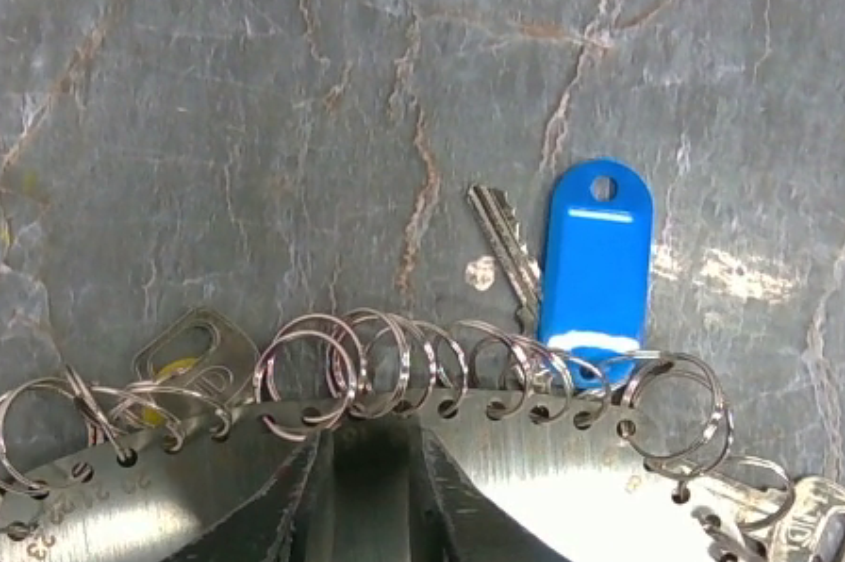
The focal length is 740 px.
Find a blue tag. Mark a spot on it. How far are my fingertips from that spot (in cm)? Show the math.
Where the fingertips would meet: pixel (370, 447), depth ≈ 14.9 cm
Blue tag: pixel (600, 219), depth ≈ 15.7 cm
Forward = object depth - fingertip depth = 15.7 - 14.9 = 0.8 cm
Right of the fingertips ≈ 4.9 cm
Down from the fingertips ≈ -4.7 cm
Total distance = √(forward² + right² + down²) = √(0.8² + 4.9² + (-4.7)²) = 6.8 cm
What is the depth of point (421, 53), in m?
0.157
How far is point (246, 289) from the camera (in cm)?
15.8
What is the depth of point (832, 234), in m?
0.162
